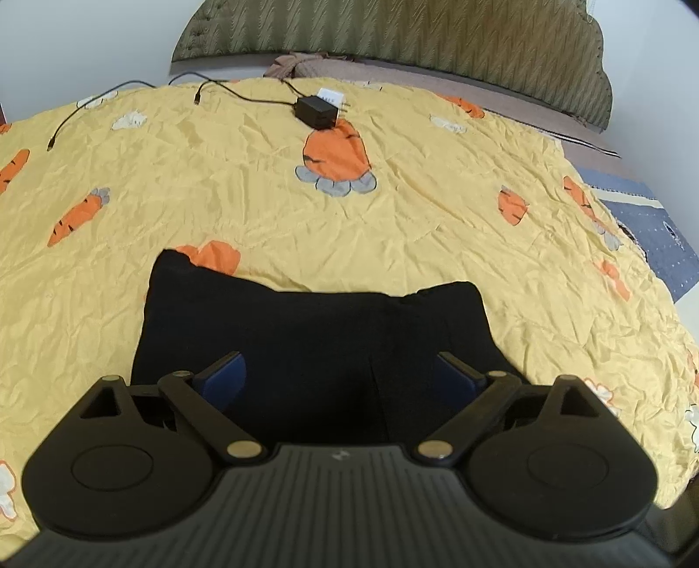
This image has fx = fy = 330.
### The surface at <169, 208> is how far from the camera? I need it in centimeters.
31.9cm

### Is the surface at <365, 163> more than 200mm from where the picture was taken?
yes

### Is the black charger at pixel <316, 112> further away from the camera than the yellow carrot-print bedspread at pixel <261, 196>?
yes

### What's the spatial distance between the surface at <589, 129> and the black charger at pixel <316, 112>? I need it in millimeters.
1774mm

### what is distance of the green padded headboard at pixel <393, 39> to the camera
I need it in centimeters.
85.7cm

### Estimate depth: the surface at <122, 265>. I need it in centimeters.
26.7cm

